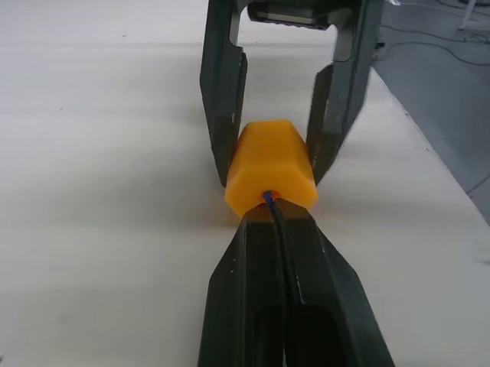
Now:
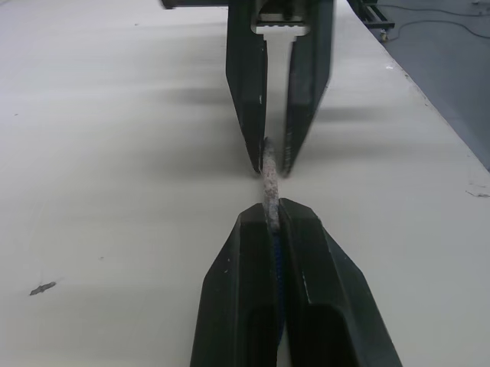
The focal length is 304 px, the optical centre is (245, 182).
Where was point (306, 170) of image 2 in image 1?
hidden
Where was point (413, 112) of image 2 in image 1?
[413, 156]
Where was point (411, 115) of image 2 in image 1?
[411, 159]
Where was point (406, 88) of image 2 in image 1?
[406, 128]
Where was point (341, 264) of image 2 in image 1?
on the gripper
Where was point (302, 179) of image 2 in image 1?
hidden
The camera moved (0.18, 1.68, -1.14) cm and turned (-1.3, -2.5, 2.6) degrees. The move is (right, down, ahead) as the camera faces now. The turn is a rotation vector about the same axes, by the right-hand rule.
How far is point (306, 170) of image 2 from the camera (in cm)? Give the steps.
Same point in image 1: hidden, so can't triangulate
Estimated depth ≈ 12.5 cm
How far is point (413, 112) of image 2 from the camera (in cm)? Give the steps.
Same point in image 1: (413, 156)
Lens distortion: small
Without the rotation = (413, 156) rotated by (1.3, 2.5, -2.6) degrees = (430, 140)
Shift in y = 140 − 112 = 28 px
Pixels from centre = 140 − 182 = -42 px
Depth = (focal length × move down − pixels from centre × move ahead) / shift = (304 × 1.68 − (-42) × (-1.14)) / 28 = (510.72 − 47.88) / 28 = 462.84 / 28 = 16.5 cm
